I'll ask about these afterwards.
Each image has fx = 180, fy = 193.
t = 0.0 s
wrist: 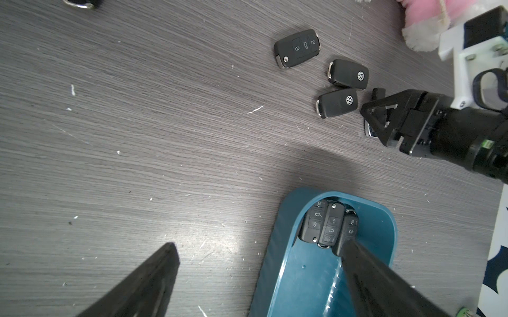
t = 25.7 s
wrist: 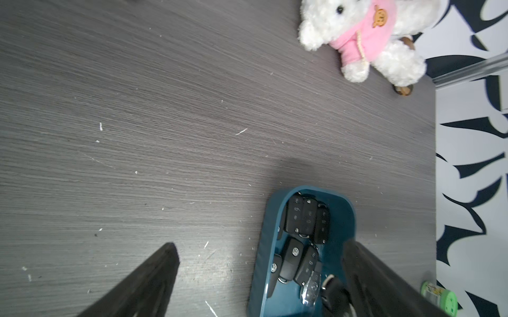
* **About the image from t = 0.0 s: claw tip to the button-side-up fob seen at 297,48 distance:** 0.23 m
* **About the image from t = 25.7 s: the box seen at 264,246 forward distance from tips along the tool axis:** 0.12 m
